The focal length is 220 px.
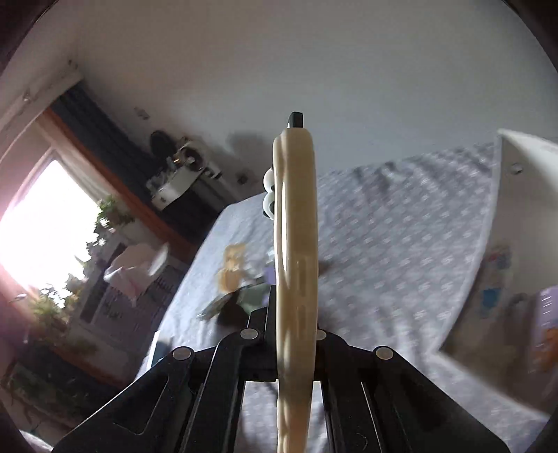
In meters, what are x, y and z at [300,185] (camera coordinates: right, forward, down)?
(0.007, 0.064, -0.016)

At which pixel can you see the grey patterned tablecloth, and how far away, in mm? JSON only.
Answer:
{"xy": [401, 237], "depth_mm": 280}

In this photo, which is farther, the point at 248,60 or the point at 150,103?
the point at 150,103

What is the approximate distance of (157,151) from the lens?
4.019 ft

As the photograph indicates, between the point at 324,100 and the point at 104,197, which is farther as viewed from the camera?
the point at 104,197

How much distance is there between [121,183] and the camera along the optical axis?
1084 mm

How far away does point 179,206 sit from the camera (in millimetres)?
1601

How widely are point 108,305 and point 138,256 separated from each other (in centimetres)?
61.9

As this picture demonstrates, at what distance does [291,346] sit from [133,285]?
4.601 feet

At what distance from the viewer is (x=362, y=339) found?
0.233m

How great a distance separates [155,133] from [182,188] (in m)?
0.465

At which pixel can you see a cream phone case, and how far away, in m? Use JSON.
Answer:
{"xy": [295, 244], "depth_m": 0.063}

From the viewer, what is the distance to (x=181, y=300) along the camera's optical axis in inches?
23.17

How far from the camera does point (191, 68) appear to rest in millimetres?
760

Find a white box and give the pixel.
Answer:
[516,216]

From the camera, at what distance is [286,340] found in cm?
6.1

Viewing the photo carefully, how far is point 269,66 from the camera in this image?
2.288ft

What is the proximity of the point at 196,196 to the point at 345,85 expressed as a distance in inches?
53.72

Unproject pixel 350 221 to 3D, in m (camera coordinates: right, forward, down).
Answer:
(0.133, 0.360, -0.027)

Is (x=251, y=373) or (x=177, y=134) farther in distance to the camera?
(x=177, y=134)
